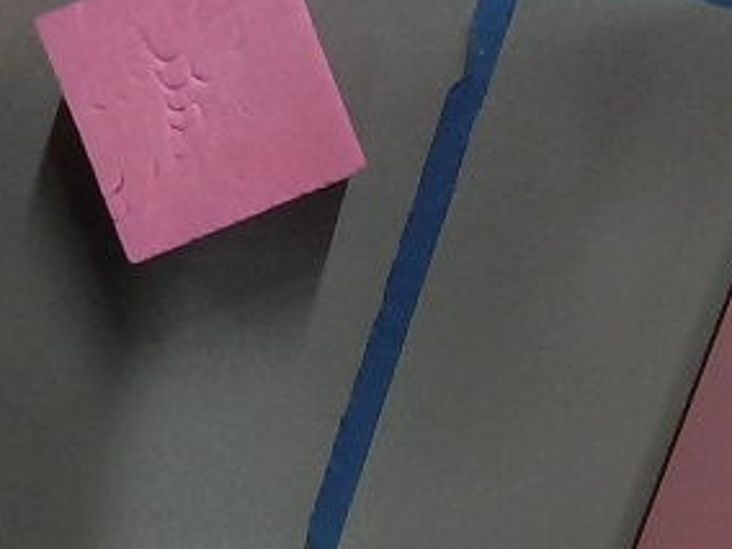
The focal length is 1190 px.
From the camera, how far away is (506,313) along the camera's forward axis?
34.2cm

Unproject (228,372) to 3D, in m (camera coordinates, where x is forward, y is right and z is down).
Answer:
(0.337, -0.039, 0.028)

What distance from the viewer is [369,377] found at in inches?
13.40

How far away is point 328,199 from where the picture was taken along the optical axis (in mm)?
336

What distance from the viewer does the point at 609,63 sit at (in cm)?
34.0

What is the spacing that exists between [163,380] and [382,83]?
0.104 meters

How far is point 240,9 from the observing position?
0.274 m

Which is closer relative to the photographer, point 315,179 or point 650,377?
point 315,179

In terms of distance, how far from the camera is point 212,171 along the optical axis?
0.905 feet

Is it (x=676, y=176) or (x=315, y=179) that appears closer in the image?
(x=315, y=179)

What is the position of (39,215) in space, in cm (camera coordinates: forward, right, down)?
(33.0, -9.2, -1.7)

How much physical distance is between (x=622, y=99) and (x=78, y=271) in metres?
0.159

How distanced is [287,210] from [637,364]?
0.352 ft

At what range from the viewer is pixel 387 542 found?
34.4cm

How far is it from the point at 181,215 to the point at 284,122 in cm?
3.2

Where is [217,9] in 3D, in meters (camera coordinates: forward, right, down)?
(0.273, -0.034, -0.061)

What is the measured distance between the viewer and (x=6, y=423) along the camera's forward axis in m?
0.333

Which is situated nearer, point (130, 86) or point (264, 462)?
point (130, 86)

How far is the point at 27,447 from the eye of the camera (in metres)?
0.334

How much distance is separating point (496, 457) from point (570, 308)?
47 mm
